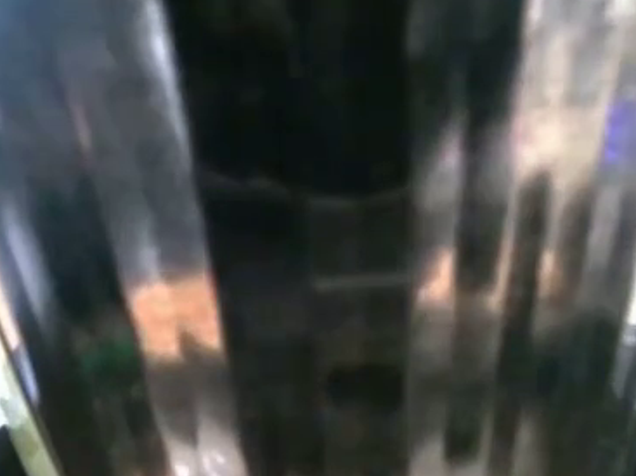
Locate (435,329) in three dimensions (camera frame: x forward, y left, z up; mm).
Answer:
(52, -11, -8)

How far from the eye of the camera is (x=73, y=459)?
5.6 centimetres

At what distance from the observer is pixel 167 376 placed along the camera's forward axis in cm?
5.3

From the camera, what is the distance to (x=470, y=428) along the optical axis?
58mm

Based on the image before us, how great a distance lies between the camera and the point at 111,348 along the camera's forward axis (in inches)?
2.03

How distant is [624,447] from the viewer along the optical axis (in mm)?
64

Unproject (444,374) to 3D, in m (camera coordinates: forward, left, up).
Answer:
(0.055, -0.012, -0.013)

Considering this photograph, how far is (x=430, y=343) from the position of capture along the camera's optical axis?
0.053m

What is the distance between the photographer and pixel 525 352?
5.6cm

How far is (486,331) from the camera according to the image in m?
0.054
